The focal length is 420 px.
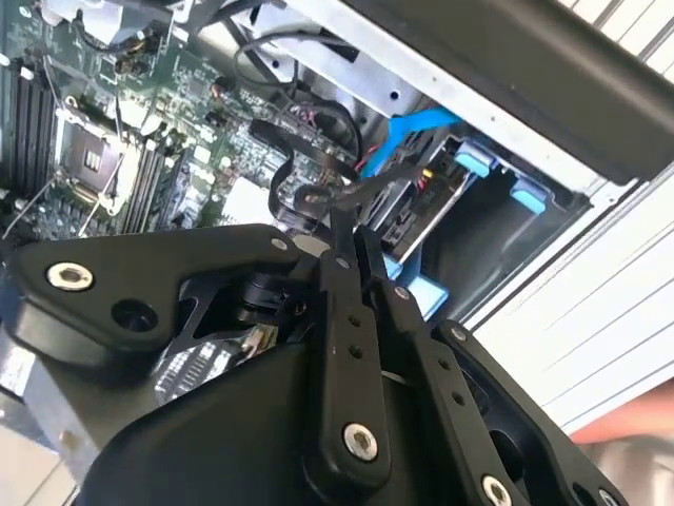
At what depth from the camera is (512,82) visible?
0.157 metres

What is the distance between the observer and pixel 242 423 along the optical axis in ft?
0.220

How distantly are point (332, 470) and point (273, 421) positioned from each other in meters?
0.015

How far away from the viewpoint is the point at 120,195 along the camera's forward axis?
1.362 feet

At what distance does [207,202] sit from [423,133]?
0.797 ft

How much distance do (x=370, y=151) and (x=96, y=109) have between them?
0.818 ft

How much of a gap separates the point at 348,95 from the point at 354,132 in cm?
2.9

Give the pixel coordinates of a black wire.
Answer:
(306, 194)

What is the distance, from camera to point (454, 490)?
0.066 meters

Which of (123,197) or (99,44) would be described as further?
(123,197)

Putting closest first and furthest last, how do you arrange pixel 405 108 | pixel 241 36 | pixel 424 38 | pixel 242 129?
1. pixel 424 38
2. pixel 405 108
3. pixel 241 36
4. pixel 242 129

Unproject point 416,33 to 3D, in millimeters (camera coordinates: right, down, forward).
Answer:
(30, -82, 155)

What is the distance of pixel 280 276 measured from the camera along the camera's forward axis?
110 millimetres

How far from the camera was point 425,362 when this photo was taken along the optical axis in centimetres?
9.2

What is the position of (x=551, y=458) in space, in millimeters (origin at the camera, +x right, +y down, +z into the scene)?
(44, 42, 85)

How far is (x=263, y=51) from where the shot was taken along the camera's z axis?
329 millimetres

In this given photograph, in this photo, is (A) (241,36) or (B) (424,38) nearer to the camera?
(B) (424,38)

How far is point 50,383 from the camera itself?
0.212 ft
